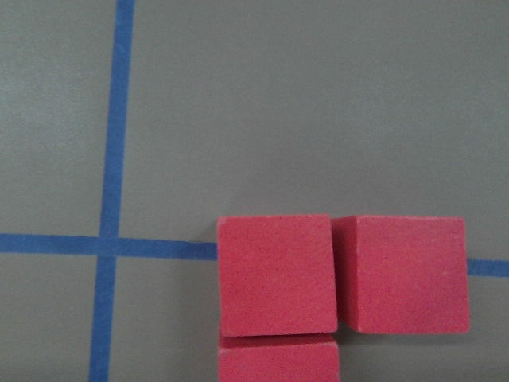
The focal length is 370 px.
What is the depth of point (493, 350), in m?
0.21
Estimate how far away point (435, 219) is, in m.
0.16
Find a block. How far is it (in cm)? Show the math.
Pixel: (276, 259)
Endpoints: (275, 215), (279, 334)
Apparent span = sqrt((279 - 275)^2 + (334 - 215)^2) = 119 px
True span ≈ 4.9 cm
Distance from the camera = focal length * true span / apparent span = 370 * 4.9 / 119 = 15.2 cm
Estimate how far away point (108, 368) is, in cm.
19.3
